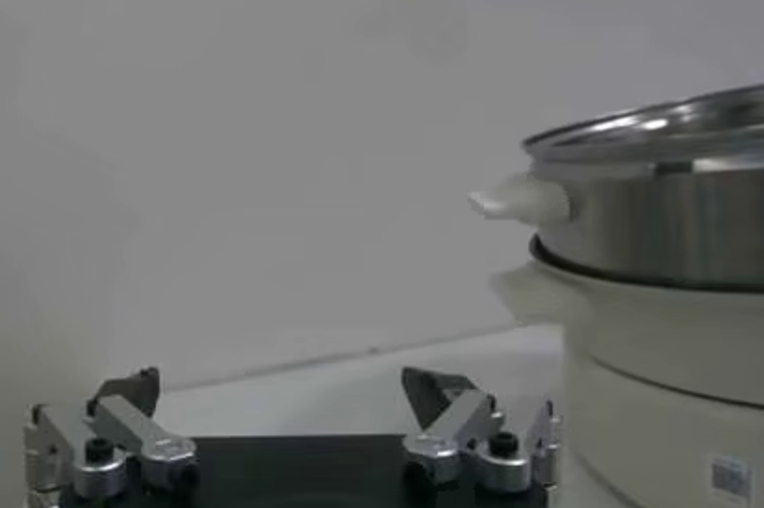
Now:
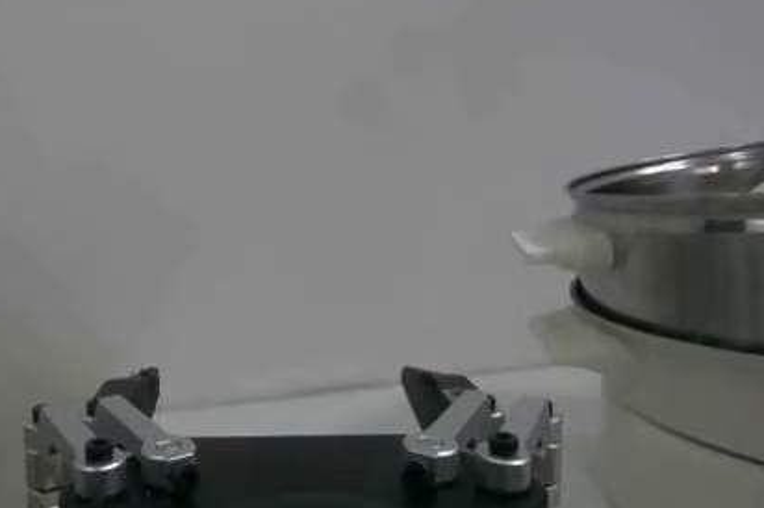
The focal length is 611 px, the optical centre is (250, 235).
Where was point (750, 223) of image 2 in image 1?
[697, 163]
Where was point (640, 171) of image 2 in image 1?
[593, 128]
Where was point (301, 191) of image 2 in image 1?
[260, 167]
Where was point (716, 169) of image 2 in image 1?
[665, 123]
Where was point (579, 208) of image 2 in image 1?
[535, 163]
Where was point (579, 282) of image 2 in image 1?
[538, 238]
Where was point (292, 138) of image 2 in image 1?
[248, 112]
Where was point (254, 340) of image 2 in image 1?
[221, 319]
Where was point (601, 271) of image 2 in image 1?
[558, 223]
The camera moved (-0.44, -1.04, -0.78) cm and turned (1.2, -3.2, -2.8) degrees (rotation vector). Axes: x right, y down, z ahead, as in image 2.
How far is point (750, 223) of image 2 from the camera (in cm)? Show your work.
Match in image 1: (697, 163)
Lens distortion: small
With the camera's turn undone = (697, 163) rotated by (-1.2, 3.2, 2.8) degrees = (754, 197)
Shift in y = 197 − 223 = -26 px
Pixels from centre = 197 − 235 = -38 px
Depth = (focal length × move down − pixels from centre × move ahead) ÷ shift = (611 × (-1.04) − (-38) × (-0.78)) ÷ (-26) = (-635.44 − 29.64) ÷ (-26) = -665.08 ÷ (-26) = 25.6 cm
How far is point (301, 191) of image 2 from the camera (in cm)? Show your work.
Match in image 1: (260, 167)
Lens distortion: small
With the camera's turn undone = (260, 167) rotated by (-1.2, 3.2, 2.8) degrees = (297, 181)
Shift in y = 181 − 191 = -10 px
Pixels from centre = 181 − 235 = -54 px
Depth = (focal length × move down − pixels from centre × move ahead) ÷ shift = (611 × (-1.04) − (-54) × (-0.78)) ÷ (-10) = (-635.44 − 42.12) ÷ (-10) = -677.56 ÷ (-10) = 67.8 cm
